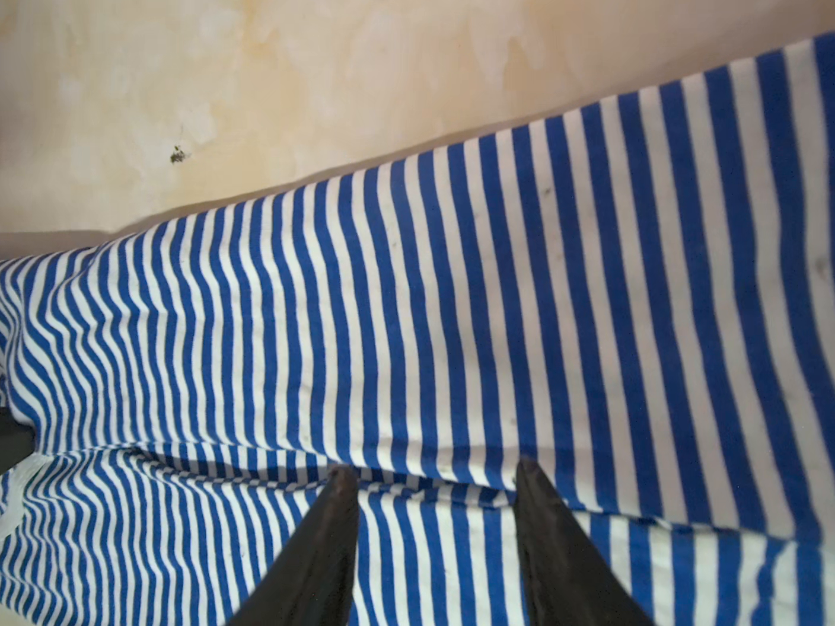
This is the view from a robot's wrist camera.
Prompt: Does the striped cloth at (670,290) lie closer than 3 cm to the tips of the claw? Format: JSON
Response: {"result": false}

